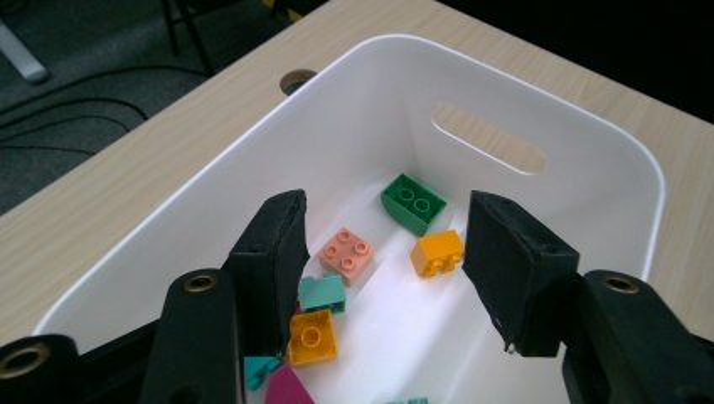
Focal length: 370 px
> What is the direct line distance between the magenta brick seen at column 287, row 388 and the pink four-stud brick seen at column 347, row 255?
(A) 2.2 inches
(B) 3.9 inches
B
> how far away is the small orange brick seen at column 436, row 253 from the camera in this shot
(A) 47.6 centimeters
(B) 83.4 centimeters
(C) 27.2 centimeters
C
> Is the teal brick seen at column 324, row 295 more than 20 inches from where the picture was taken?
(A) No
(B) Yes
A
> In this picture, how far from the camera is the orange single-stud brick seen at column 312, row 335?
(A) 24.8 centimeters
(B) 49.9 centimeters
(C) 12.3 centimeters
A
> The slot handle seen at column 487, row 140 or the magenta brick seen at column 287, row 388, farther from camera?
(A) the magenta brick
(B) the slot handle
B
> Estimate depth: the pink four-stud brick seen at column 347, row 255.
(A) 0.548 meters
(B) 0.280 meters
B
